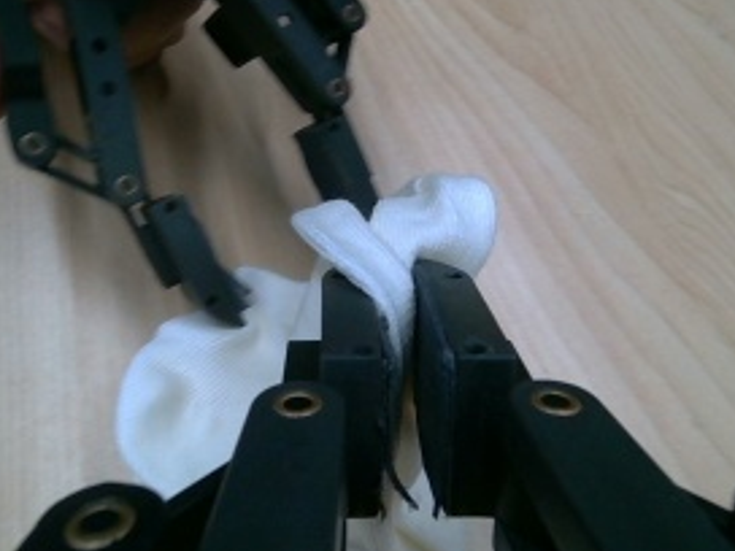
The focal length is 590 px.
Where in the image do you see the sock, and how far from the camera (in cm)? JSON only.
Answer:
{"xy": [422, 220], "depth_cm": 10.3}

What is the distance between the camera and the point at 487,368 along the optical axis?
7.2cm

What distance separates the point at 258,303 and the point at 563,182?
128mm

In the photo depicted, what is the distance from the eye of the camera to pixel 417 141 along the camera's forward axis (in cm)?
22.7

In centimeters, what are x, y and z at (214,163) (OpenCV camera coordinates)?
(-5.5, -4.0, 20.8)

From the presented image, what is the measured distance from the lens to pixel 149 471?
15.1cm

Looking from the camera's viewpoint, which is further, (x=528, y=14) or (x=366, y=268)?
(x=528, y=14)

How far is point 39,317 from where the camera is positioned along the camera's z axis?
171 millimetres

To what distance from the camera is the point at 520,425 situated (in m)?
0.07

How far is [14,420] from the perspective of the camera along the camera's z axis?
0.511ft

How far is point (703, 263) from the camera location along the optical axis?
21.9 cm

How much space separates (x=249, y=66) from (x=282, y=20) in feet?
0.26

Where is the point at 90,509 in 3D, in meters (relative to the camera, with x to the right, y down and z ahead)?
(-0.026, 0.022, 0.055)

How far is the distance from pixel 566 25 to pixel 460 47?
58 millimetres

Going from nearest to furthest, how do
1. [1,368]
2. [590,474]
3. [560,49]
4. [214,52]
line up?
[590,474] < [1,368] < [214,52] < [560,49]

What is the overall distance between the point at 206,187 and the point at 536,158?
0.13m

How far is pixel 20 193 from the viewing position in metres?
0.19

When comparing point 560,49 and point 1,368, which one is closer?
point 1,368
